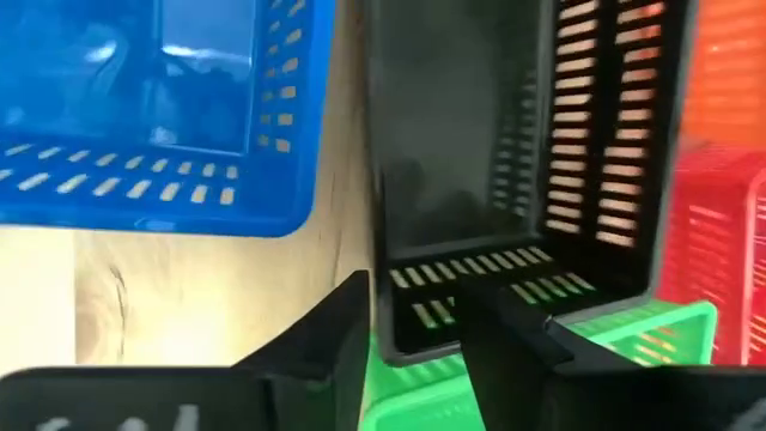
### If one arm comes in from the left edge of the photo and another from the right, which arm is nearer to the blue basket near (163, 90), right or left?
A) left
B) right
A

### After exchanging the two side halves of this picture, would the right half contain the part of the black basket near (528, 95)?
A) no
B) yes
A

